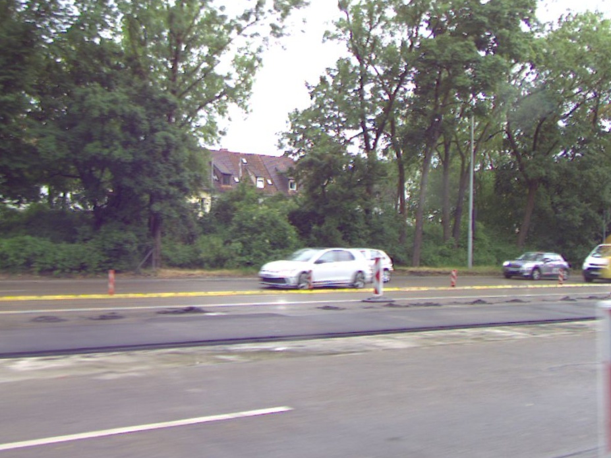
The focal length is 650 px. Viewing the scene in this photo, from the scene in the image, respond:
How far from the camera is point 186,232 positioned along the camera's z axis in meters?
31.9

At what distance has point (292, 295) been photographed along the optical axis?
18.1 meters

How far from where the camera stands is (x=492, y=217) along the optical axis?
50.4 meters

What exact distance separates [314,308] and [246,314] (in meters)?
2.18

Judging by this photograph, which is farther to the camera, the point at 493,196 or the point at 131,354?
the point at 493,196

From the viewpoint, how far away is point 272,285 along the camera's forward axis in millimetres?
20879

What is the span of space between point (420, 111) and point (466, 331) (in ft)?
87.8

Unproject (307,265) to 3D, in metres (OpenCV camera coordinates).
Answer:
(0.01, 1.18, 21.72)

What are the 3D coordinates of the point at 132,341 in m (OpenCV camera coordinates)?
(-2.57, 1.62, 9.39)

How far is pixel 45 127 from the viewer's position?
22421 millimetres

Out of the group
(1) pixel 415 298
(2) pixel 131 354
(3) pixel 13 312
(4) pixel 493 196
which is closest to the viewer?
(2) pixel 131 354

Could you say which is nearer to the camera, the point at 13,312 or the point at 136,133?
the point at 13,312

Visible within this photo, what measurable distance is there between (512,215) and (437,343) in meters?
45.9

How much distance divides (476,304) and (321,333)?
7.45m

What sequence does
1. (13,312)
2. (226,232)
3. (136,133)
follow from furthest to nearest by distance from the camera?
1. (226,232)
2. (136,133)
3. (13,312)

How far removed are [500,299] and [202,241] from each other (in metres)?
14.9

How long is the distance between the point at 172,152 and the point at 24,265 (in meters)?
8.08

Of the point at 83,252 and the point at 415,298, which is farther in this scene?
the point at 83,252

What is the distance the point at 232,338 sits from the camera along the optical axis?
414 inches

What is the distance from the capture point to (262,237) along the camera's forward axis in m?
30.7

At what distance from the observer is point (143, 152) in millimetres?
24032

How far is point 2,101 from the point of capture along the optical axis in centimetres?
2217

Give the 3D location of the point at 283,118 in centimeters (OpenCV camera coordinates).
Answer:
(-148, -660, 4089)
